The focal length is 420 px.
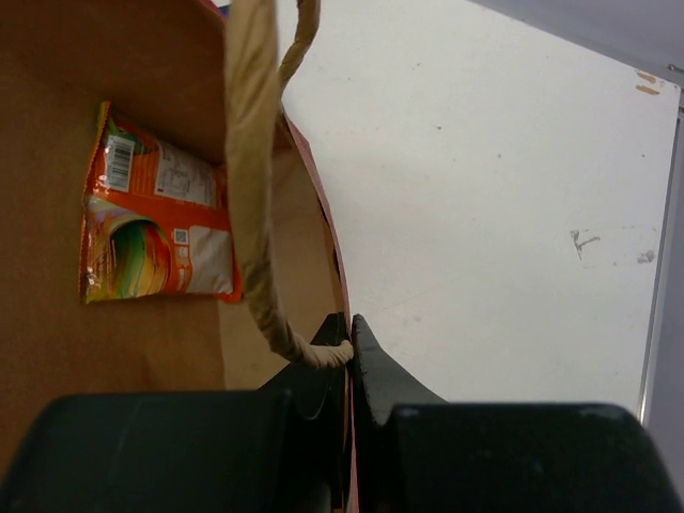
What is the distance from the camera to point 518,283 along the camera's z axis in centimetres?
44.4

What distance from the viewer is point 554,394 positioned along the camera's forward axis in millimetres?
423

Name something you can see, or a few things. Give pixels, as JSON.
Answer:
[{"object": "loop handle", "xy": [251, 193]}]

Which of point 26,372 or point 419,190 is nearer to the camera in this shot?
point 26,372

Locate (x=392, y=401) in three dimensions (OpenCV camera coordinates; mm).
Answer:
(8, 25, 77)

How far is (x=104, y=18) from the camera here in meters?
0.211

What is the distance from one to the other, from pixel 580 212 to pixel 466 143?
0.497ft

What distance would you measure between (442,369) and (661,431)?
0.253 meters

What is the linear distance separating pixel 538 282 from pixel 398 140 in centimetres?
21.5

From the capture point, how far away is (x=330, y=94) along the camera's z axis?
463 mm

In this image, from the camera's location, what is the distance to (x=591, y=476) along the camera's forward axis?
3.0cm

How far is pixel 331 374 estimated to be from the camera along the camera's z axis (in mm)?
93

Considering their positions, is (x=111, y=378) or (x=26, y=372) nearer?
(x=26, y=372)

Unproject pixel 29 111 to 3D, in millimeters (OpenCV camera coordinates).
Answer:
(-178, -84, 231)

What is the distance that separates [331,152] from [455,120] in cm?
15.0

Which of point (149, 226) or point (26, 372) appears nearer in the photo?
point (26, 372)

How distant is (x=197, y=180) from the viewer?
352mm

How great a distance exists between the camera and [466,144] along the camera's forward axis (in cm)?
47.2
